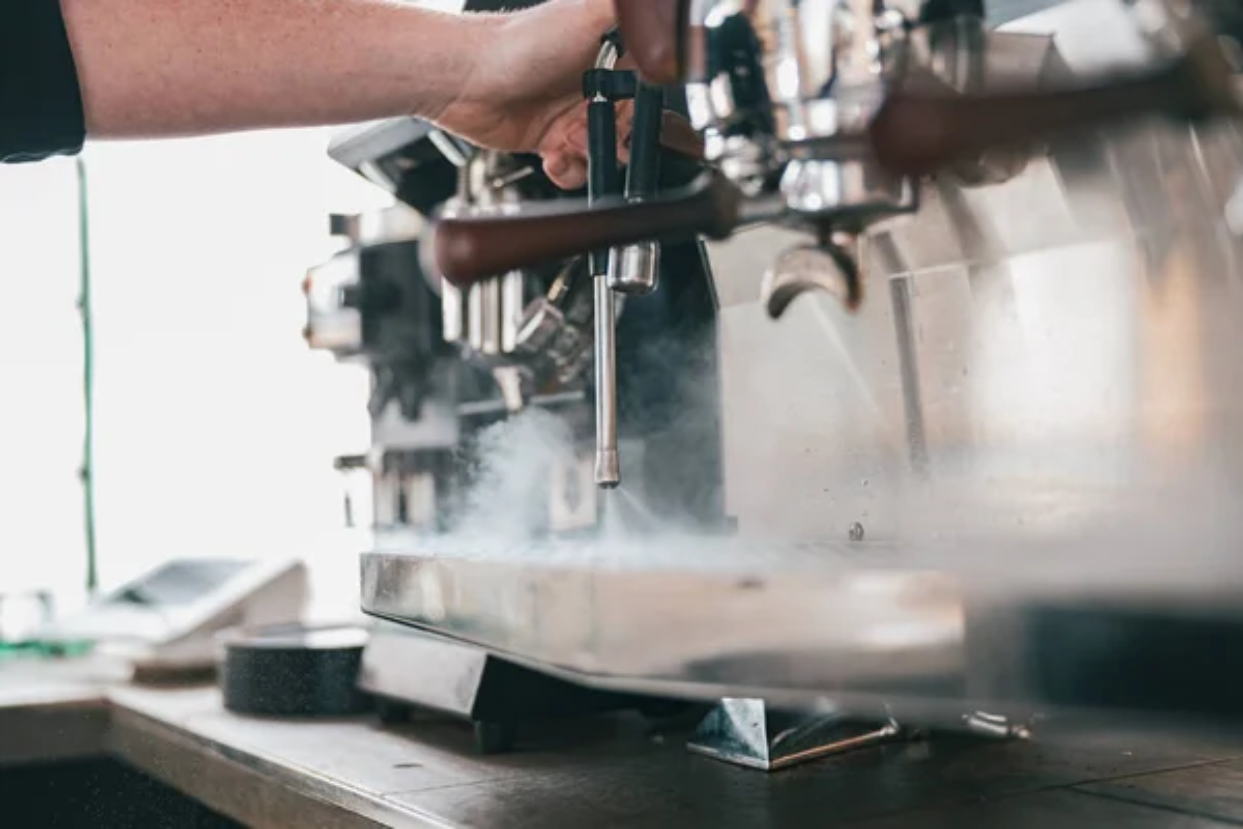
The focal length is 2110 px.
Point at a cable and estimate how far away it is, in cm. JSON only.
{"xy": [90, 380], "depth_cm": 256.1}
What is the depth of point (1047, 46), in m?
0.989
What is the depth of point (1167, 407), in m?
0.936
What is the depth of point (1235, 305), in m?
0.909
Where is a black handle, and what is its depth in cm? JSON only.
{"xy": [601, 162], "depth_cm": 108.7}
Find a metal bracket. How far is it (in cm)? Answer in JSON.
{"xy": [782, 734], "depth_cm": 117.8}
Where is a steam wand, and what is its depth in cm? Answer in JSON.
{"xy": [599, 258], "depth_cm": 113.3}
